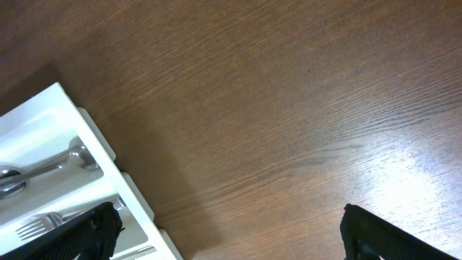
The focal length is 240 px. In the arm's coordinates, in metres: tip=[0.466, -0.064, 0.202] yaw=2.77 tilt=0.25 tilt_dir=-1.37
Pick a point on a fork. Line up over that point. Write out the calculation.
Fork: at (48, 220)
Where the gripper would land: (252, 121)
Gap right in the picture ≈ -0.291 m
Gap up in the picture ≈ -0.149 m
Picture right, in the arm's axes = (cos(yaw), sin(yaw)) = (cos(2.77), sin(2.77)) = (-0.932, 0.363)
Picture up, in the arm's axes = (-sin(yaw), cos(yaw)) = (-0.363, -0.932)
Move = gap right * picture right + gap up * picture up = -0.291 * (-0.932, 0.363) + (-0.149) * (-0.363, -0.932) = (0.325, 0.033) m
Target = tip + move = (0.466, -0.064) + (0.325, 0.033) = (0.791, -0.031) m
Length of the move = sqrt(0.325^2 + 0.033^2) = 0.327 m
Already lined up (within 0.02 m)? 0.327 >= 0.02, so no
